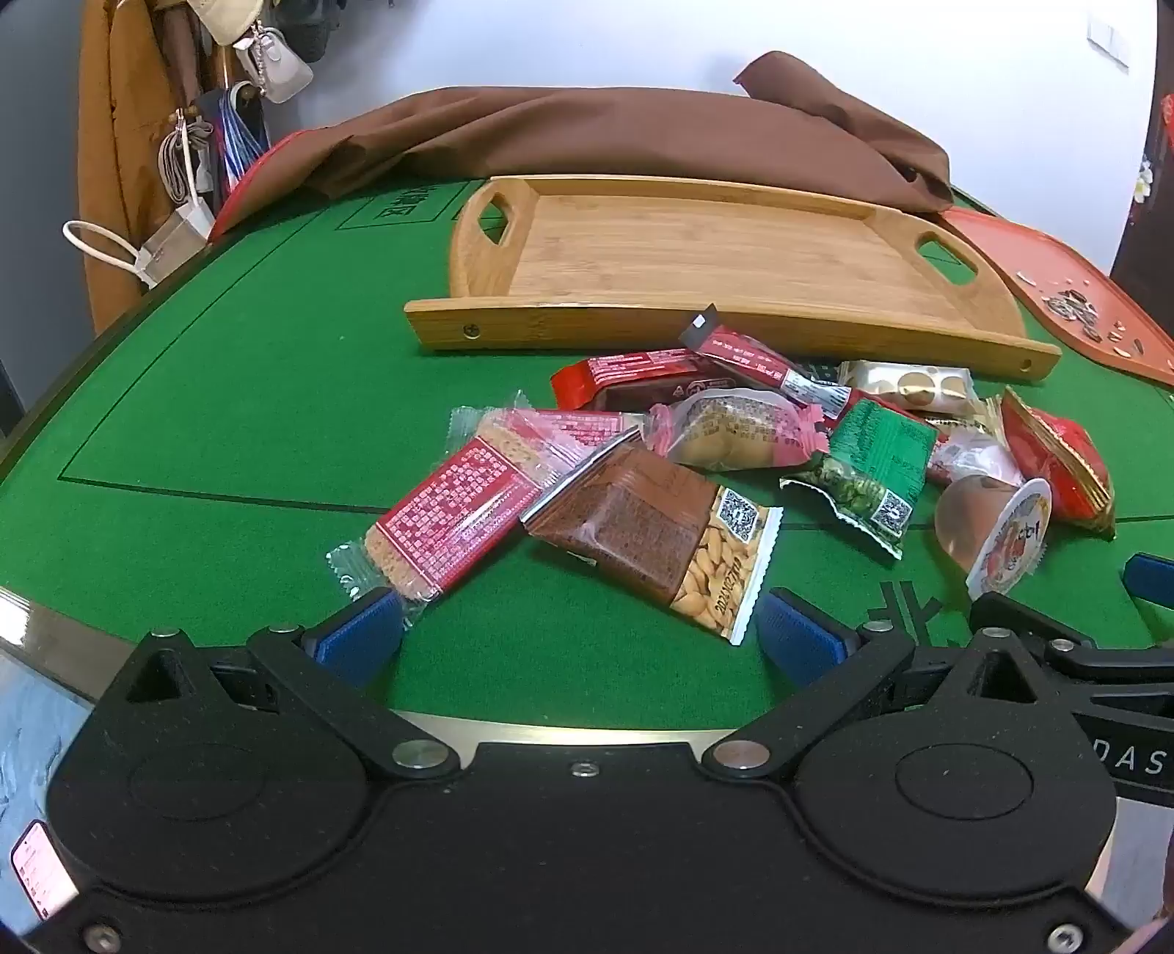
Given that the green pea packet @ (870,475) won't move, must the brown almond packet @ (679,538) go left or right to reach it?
right

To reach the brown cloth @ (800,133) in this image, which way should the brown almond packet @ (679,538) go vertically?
up

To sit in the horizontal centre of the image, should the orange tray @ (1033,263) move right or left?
left

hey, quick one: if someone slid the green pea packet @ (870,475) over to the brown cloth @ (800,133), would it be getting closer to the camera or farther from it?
farther

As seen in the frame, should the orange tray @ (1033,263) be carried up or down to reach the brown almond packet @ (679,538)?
down

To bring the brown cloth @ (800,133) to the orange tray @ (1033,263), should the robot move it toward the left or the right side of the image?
right

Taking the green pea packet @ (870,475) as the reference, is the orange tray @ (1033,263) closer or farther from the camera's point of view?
farther

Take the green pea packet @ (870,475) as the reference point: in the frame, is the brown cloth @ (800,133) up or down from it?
up

